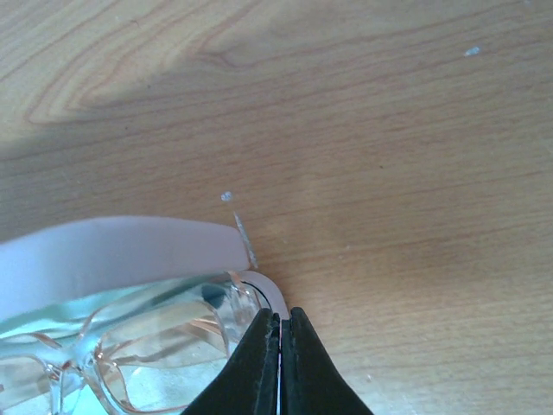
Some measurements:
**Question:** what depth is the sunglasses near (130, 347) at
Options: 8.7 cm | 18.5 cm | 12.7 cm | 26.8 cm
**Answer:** 12.7 cm

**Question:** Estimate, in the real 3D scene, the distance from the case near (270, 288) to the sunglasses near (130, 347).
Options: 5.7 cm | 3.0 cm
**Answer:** 5.7 cm

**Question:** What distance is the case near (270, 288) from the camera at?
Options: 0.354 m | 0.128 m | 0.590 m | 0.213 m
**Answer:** 0.128 m

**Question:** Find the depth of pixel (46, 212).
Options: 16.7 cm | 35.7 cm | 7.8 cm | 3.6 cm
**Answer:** 16.7 cm

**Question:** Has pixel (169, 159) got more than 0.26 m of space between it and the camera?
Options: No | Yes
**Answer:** No

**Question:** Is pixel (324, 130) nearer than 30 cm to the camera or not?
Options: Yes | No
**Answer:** Yes

